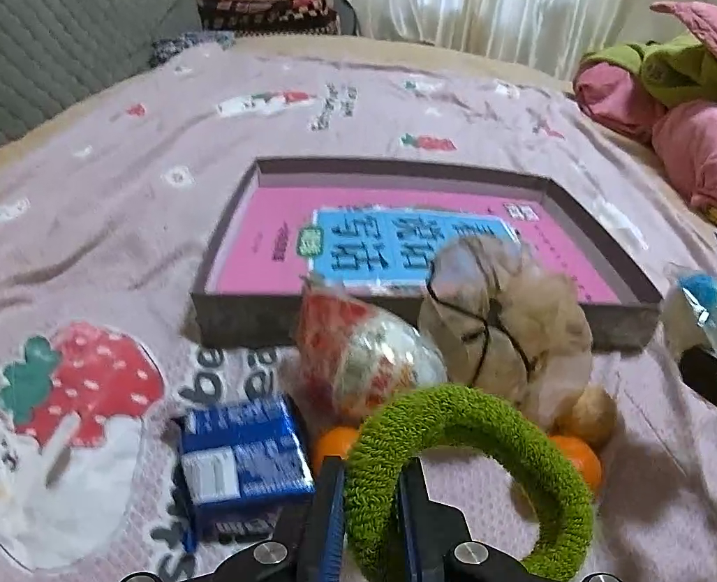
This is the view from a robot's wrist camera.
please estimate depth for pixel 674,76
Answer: 0.689 m
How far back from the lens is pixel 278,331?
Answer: 0.232 m
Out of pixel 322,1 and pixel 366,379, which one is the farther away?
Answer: Pixel 322,1
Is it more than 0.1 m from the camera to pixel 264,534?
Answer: Yes
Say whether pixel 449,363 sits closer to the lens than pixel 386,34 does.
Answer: Yes
